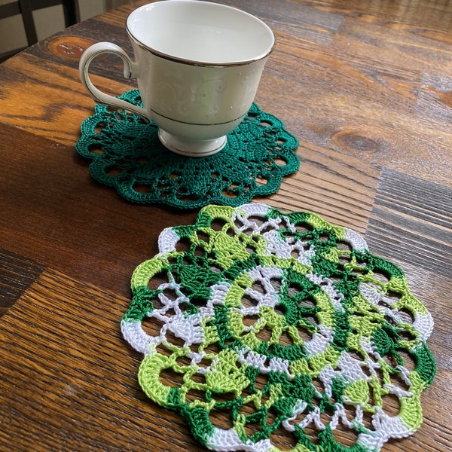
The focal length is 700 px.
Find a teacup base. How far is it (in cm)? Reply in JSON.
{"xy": [191, 145], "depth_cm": 45.6}
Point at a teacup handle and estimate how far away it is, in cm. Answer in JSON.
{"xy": [127, 74], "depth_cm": 43.7}
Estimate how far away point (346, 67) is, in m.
0.581
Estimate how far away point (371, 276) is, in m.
0.400
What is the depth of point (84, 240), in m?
0.399
